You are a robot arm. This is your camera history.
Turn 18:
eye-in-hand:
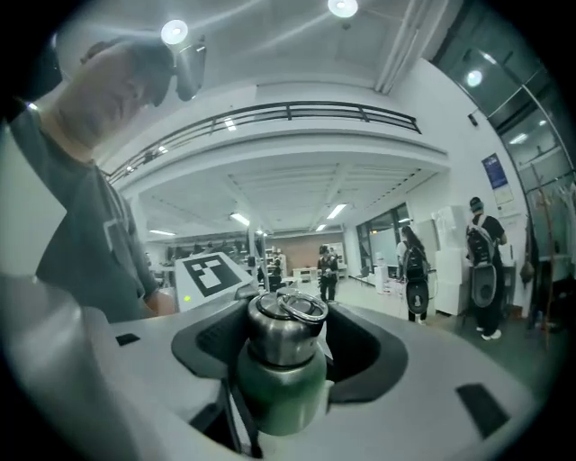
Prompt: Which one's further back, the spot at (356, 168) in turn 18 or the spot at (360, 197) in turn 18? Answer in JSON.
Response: {"estimate": "spot at (360, 197) in turn 18"}

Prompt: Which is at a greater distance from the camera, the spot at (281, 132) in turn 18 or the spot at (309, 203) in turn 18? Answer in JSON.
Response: {"estimate": "spot at (309, 203) in turn 18"}

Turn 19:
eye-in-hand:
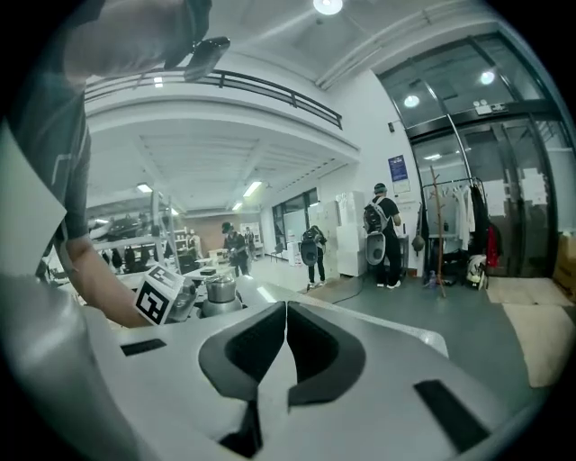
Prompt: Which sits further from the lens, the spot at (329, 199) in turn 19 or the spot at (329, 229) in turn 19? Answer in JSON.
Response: {"estimate": "spot at (329, 199) in turn 19"}

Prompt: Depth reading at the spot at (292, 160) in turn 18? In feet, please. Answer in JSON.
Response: {"estimate_ft": 5.2}

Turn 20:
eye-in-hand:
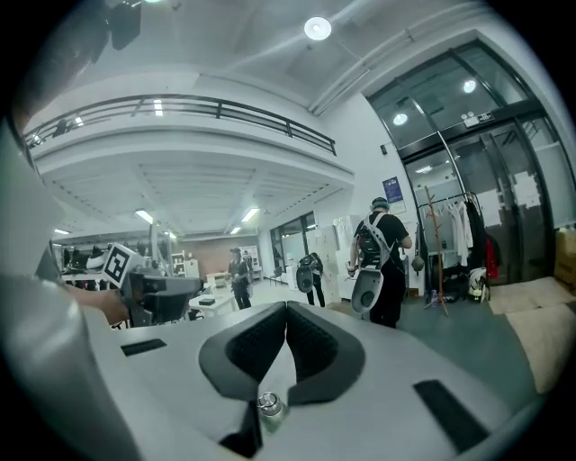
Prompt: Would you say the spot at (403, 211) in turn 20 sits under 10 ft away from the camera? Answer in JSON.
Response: {"estimate": true}

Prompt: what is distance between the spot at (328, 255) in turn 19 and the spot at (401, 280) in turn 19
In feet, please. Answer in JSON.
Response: {"estimate_ft": 5.3}

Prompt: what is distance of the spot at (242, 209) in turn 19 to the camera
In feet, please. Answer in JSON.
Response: {"estimate_ft": 17.7}

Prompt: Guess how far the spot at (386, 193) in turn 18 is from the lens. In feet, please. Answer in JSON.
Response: {"estimate_ft": 10.8}

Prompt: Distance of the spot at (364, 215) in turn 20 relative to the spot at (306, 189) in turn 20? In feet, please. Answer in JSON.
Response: {"estimate_ft": 5.1}

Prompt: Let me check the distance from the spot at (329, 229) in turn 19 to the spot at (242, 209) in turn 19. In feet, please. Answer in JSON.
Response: {"estimate_ft": 12.5}

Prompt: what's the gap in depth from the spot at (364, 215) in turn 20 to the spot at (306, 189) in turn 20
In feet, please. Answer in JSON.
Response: {"estimate_ft": 2.5}

